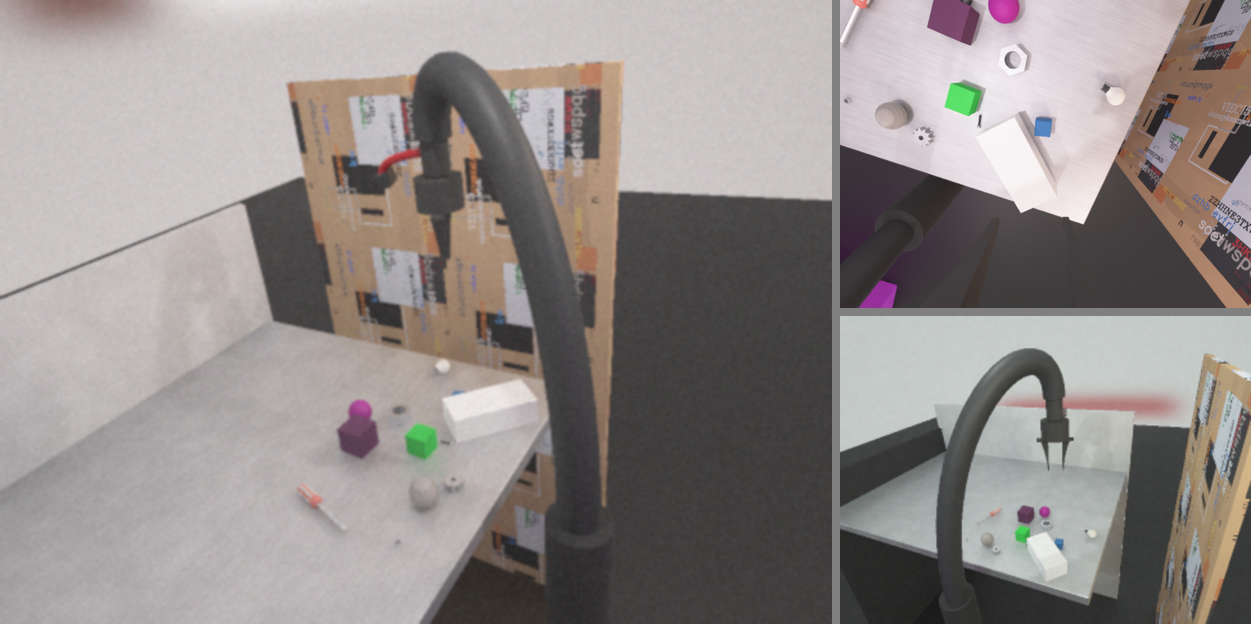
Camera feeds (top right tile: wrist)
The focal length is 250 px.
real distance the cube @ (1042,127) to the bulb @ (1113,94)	4.6 inches
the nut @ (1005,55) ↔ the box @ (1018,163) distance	6.3 inches
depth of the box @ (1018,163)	15.0 inches
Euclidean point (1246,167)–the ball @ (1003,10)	19.4 inches
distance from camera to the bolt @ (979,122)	15.9 inches
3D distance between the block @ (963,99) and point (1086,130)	7.9 inches
